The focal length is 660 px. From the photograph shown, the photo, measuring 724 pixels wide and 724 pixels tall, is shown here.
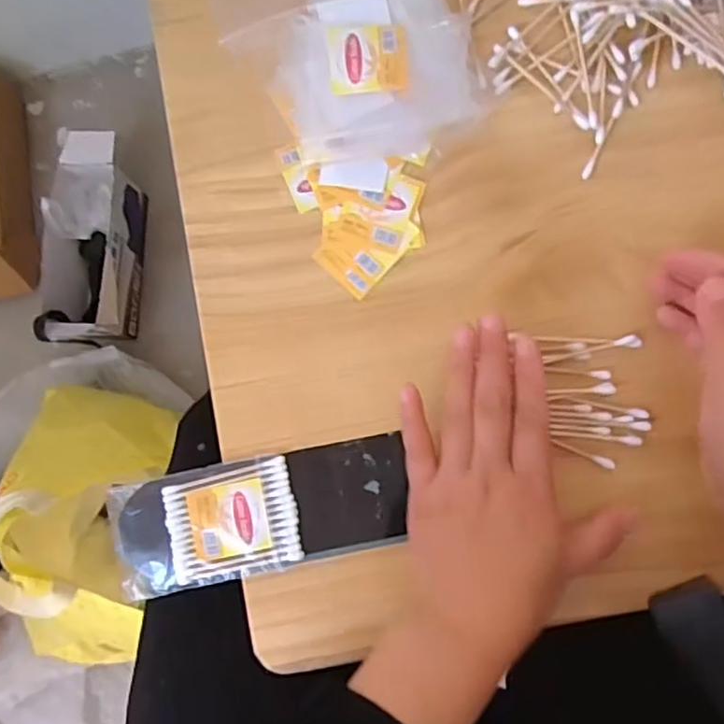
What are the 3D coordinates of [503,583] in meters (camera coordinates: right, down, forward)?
(0.065, 0.101, 0.291)

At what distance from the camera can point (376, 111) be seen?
38.7 cm

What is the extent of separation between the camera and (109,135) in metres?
0.915

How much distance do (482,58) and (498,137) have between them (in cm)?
4.9

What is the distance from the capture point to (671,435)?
13.54 inches

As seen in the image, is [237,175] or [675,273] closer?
[675,273]

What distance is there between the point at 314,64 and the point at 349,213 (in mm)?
86

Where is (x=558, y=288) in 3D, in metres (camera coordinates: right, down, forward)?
(0.111, -0.041, 0.372)

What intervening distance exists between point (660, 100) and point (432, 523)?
0.900 ft

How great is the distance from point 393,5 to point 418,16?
0.015 m

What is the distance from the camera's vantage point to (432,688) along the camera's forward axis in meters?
0.265

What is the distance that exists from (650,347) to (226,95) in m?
0.290

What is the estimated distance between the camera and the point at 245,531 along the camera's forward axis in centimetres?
36.2

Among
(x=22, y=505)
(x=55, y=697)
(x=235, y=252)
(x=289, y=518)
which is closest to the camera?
(x=289, y=518)

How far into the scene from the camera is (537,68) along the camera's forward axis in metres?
0.391

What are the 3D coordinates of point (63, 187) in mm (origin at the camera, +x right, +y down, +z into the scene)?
(-405, -235, 933)

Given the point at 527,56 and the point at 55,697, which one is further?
the point at 55,697

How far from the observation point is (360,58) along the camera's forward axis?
38.8cm

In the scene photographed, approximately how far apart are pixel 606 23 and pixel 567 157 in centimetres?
7.6

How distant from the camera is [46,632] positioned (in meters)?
0.799

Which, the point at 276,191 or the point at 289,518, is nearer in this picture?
the point at 289,518

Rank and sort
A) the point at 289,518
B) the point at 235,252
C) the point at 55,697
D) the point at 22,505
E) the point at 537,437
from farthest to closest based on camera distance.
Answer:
the point at 55,697 > the point at 22,505 > the point at 235,252 > the point at 289,518 > the point at 537,437

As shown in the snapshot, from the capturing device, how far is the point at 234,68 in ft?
1.364
